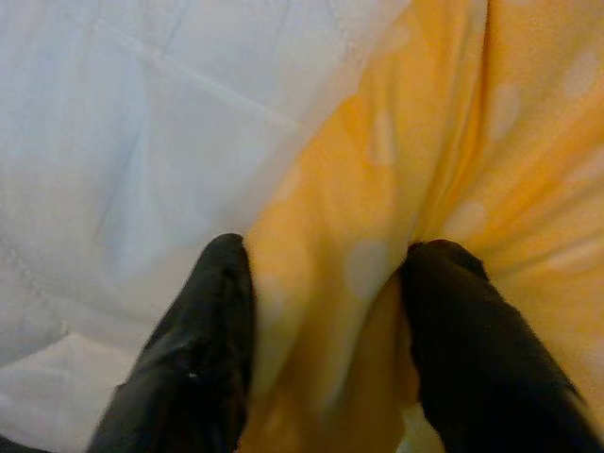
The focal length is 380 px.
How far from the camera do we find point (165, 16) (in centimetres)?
9.8

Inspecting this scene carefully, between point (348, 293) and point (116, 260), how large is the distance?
66 millimetres

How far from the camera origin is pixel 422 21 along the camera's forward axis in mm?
81

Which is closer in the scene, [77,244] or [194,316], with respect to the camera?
[194,316]

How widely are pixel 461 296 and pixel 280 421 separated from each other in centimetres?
4.3

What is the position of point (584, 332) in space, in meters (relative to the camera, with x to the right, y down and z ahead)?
(0.062, 0.024, 0.084)

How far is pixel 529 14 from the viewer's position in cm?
7.9

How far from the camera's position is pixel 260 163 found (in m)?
0.10

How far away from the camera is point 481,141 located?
8.7cm

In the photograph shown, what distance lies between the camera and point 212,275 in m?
0.07

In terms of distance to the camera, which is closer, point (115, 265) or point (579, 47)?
point (579, 47)

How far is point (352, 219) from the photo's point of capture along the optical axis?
78mm

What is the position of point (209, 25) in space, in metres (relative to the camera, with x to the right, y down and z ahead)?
(-0.023, -0.050, 0.097)

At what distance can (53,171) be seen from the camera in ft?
0.34

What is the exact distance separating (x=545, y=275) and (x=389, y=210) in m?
0.04

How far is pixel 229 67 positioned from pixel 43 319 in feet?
0.30
